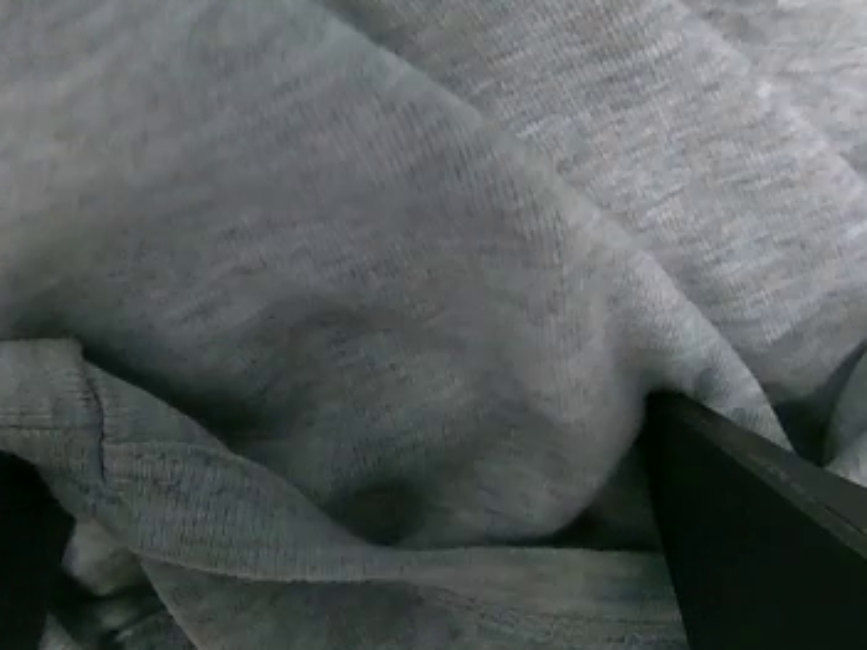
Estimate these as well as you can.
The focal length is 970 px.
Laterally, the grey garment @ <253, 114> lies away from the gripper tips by 0.4 inches to the left.
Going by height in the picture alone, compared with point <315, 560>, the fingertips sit higher.
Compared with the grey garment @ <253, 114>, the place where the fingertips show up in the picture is lower.
